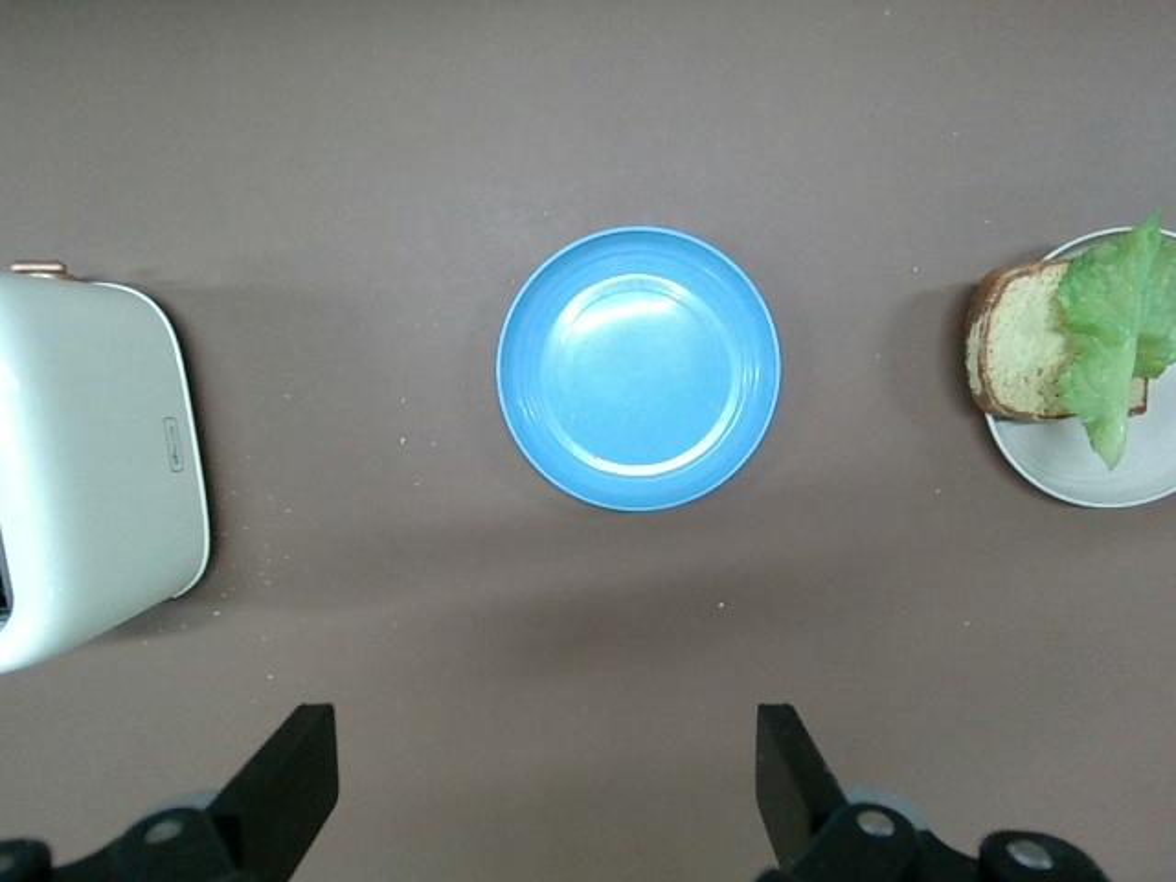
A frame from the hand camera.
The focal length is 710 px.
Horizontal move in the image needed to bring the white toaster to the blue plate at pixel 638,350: right.
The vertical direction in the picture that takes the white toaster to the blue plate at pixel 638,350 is up.
